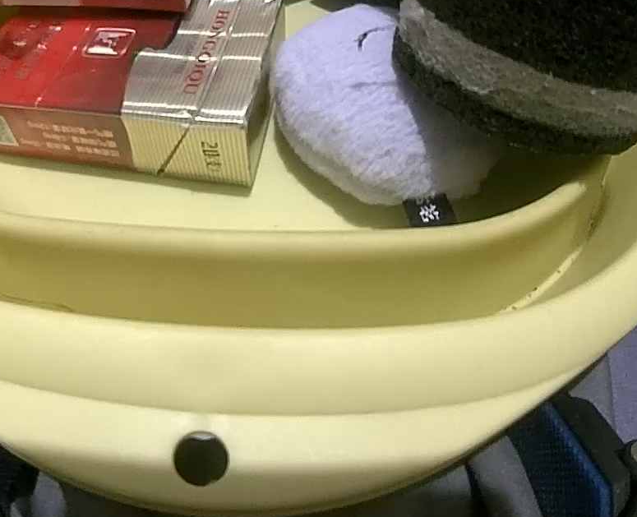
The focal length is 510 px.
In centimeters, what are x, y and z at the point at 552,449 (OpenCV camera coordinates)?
(4.5, 3.7, 8.5)

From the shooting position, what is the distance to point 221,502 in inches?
2.40

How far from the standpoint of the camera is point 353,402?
0.198 feet

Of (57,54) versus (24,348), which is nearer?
(24,348)

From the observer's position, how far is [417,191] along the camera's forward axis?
116 mm

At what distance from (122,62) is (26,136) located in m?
0.03

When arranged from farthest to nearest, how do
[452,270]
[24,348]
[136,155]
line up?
[136,155]
[452,270]
[24,348]

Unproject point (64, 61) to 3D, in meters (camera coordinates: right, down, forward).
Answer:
(-0.068, -0.053, 0.117)

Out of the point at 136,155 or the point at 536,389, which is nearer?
the point at 536,389

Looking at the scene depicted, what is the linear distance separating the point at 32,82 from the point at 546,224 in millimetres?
129

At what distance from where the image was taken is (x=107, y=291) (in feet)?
0.28

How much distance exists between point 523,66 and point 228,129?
0.218 feet

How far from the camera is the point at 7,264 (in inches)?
3.35

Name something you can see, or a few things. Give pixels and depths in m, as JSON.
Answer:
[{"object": "yellow tray", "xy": [260, 384], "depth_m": 0.059}]

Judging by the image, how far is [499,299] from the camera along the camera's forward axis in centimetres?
9.9

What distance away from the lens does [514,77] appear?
0.293ft

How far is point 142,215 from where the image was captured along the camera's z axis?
0.400ft
